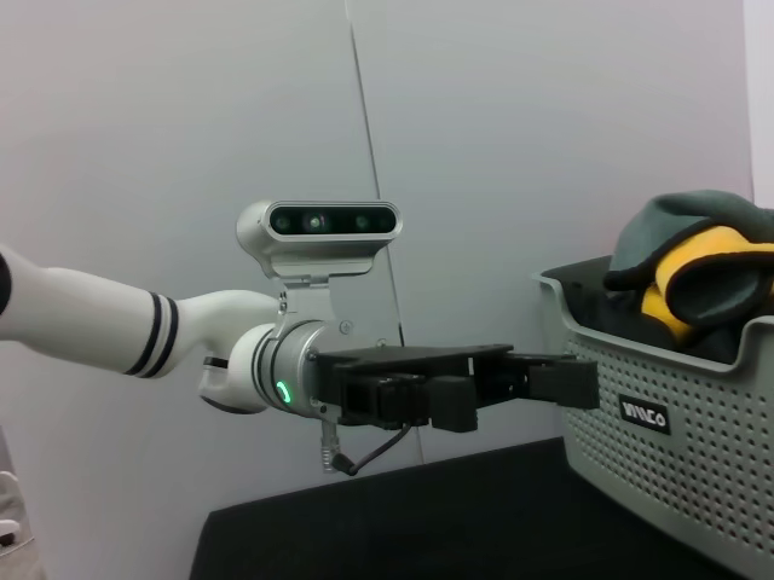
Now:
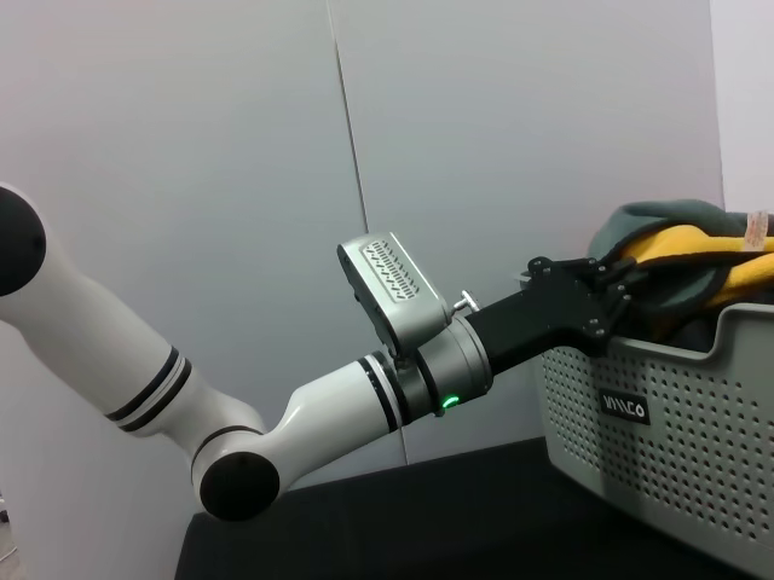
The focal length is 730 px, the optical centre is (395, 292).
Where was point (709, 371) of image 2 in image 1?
[732, 383]
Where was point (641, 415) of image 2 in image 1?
[662, 424]
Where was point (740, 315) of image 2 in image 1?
[766, 329]
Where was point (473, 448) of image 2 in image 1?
[490, 448]
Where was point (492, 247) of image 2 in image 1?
[512, 244]
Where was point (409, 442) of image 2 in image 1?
[424, 444]
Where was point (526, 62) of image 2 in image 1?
[549, 54]
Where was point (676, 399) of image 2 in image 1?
[698, 410]
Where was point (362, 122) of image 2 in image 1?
[379, 117]
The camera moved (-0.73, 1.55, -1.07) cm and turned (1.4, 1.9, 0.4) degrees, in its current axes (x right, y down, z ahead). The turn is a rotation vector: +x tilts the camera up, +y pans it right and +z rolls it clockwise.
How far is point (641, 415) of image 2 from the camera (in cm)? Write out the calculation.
Same point in image 1: (662, 424)
Lens distortion: small
Corrected for the turn = (662, 424) rotated by (-1.4, -1.9, -0.4) degrees = (637, 439)
Shift in y = 439 − 415 = 24 px
Pixels from centre = 439 − 292 = 147 px
Depth = (focal length × move down − pixels from centre × move ahead) / shift = (730 × 1.55 − 147 × (-1.07)) / 24 = (1131.5 − (-157.29)) / 24 = 1288.79 / 24 = 53.7 cm
